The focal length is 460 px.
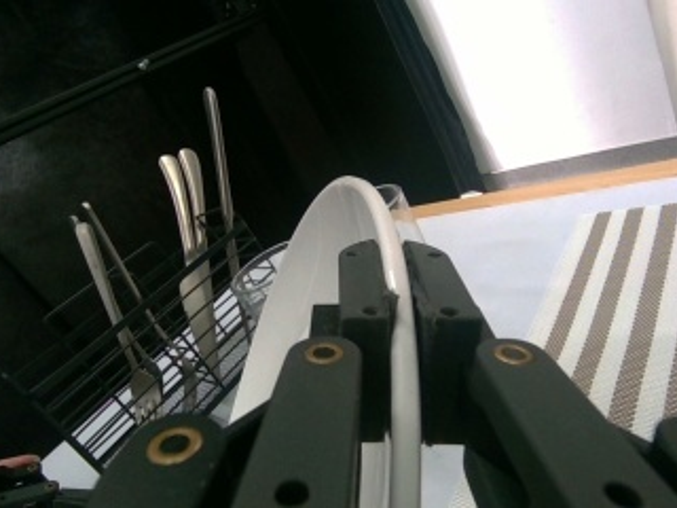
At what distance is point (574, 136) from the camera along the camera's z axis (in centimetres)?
169.7

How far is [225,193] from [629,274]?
30.7cm

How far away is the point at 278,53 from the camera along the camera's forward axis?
154.5 centimetres

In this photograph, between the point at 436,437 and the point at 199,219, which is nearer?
the point at 436,437

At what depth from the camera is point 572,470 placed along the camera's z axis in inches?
1.92

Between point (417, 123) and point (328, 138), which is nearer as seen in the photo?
point (417, 123)

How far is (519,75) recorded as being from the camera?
168.3 centimetres

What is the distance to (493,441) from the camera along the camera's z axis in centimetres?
6.7

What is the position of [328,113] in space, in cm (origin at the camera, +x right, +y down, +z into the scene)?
(-3.2, -48.6, 158.7)

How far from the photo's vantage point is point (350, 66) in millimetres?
1455

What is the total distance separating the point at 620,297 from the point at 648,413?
89 mm

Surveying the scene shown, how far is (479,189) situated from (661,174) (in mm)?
1675

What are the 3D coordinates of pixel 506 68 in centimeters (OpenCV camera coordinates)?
(62.8, -69.1, 169.3)

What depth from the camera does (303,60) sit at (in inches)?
59.60

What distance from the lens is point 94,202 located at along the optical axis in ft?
3.90

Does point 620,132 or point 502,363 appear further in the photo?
point 620,132

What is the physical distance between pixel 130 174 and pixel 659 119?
65.61 inches
